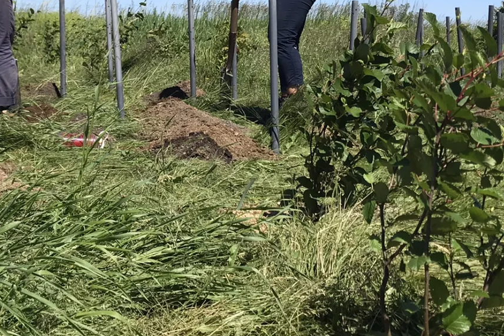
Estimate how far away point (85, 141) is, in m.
4.070
